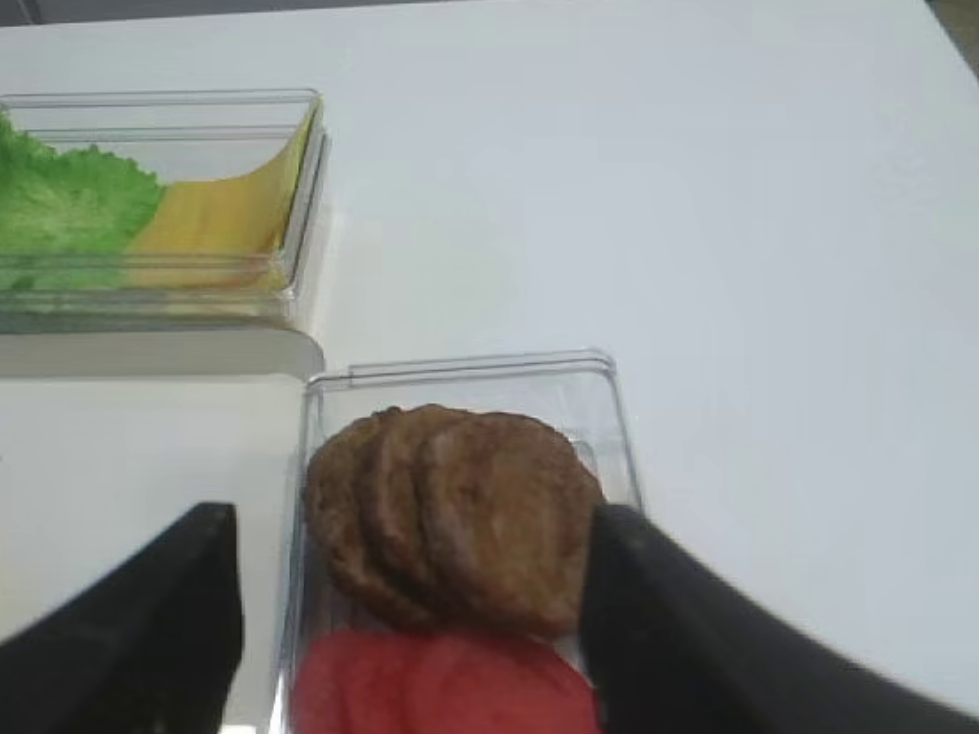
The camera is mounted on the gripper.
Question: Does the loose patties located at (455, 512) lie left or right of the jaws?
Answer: right

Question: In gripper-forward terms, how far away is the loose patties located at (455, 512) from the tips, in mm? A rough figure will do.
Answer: 168

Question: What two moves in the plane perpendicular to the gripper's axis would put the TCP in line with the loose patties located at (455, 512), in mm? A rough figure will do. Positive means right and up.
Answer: 16, -88

